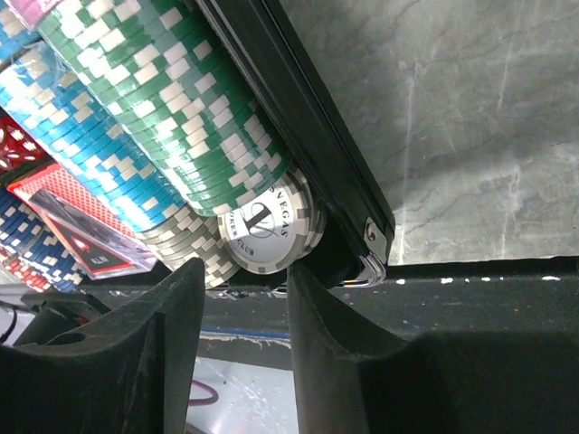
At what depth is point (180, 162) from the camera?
0.108 meters

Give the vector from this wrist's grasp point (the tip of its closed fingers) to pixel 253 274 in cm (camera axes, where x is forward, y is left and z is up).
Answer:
(1.1, -0.2, -0.5)

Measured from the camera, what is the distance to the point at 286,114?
10.1 centimetres

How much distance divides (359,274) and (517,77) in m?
0.075

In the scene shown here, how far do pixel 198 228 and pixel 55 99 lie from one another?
6.6 cm

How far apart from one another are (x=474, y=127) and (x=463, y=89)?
1.4 cm

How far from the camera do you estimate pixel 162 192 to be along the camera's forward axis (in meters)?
0.139

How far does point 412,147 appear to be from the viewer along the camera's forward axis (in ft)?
0.448

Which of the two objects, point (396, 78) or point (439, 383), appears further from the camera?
point (396, 78)

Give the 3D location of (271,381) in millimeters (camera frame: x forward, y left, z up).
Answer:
(377, 18, -158)

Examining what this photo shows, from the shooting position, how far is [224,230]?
0.149 m

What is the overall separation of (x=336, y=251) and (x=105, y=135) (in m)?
0.087

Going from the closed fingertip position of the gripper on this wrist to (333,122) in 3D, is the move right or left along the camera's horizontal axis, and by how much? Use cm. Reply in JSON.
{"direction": "right", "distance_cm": 3.0}

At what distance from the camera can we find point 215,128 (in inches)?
4.08

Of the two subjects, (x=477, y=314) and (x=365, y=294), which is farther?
(x=365, y=294)

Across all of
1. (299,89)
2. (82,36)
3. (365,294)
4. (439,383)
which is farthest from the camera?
(365,294)

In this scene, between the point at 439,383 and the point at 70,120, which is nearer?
the point at 439,383

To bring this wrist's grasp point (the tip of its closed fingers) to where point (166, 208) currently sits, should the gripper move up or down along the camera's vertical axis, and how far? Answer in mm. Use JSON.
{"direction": "up", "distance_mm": 21}

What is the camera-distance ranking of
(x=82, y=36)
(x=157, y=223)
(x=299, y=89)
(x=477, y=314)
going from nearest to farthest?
(x=82, y=36) → (x=299, y=89) → (x=157, y=223) → (x=477, y=314)

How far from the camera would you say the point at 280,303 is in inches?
10.06

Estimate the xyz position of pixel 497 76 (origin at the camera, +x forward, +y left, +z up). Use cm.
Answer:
(11.0, -5.6, 3.8)

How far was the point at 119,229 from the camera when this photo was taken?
0.649 ft

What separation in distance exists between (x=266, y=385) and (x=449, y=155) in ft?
1.089

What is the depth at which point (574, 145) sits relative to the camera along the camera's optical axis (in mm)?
118

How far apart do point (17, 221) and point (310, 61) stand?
0.207m

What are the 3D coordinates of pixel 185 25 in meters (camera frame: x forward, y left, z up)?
(0.093, 0.025, 0.047)

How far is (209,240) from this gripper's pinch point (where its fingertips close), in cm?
1.8
